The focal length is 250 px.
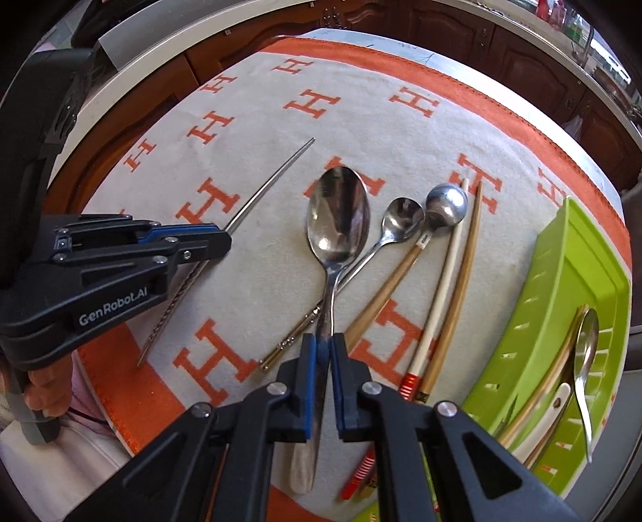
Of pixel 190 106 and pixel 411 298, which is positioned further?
pixel 190 106

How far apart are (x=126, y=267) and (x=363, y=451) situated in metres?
0.153

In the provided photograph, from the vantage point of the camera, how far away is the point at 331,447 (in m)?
0.119

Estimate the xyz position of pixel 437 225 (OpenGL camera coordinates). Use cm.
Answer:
(7.7, 3.4, -14.9)

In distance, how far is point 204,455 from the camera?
5.0 centimetres

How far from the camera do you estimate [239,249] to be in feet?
0.528

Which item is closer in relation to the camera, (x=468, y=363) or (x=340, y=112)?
(x=468, y=363)

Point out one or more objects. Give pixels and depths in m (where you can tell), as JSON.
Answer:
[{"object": "green slotted tray", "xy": [561, 257]}, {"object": "round-bowled spoon", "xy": [445, 205], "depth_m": 0.143}, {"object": "small spoon", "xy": [403, 218], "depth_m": 0.150}, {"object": "large steel spoon", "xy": [338, 212], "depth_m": 0.152}]

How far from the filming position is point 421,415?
68mm

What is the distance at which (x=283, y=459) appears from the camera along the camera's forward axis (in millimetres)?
118

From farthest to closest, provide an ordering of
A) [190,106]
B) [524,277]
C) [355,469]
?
1. [190,106]
2. [524,277]
3. [355,469]

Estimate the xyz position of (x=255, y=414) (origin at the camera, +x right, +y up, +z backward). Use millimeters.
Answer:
(-20, -41, -63)

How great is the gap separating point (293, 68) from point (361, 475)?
41.5cm

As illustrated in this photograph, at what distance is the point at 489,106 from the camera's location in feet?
0.635

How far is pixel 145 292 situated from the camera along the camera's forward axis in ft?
0.267

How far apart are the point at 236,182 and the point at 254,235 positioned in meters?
0.055

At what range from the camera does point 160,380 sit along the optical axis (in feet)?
0.452

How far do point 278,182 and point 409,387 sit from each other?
165 mm
